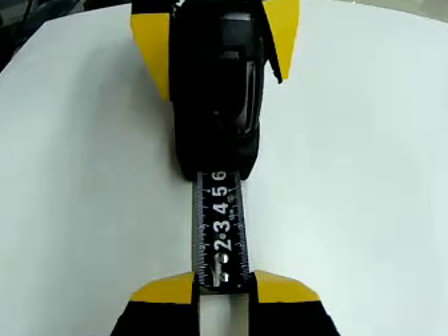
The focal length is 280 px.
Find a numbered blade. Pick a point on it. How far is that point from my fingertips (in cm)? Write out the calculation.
Where the fingertips would meet: at (237, 270), depth ~ 12.5 cm
Numbered blade: at (222, 271), depth ~ 11.6 cm
Forward = object depth - fingertip depth = 11.6 - 12.5 = -0.9 cm
Right of the fingertips ~ -0.7 cm
Down from the fingertips ~ -0.4 cm
Distance = sqrt(forward**2 + right**2 + down**2) = sqrt((-0.9)**2 + (-0.7)**2 + (-0.4)**2) = 1.2 cm
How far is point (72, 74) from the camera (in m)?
0.242
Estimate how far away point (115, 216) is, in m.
0.149
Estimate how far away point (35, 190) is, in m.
0.158
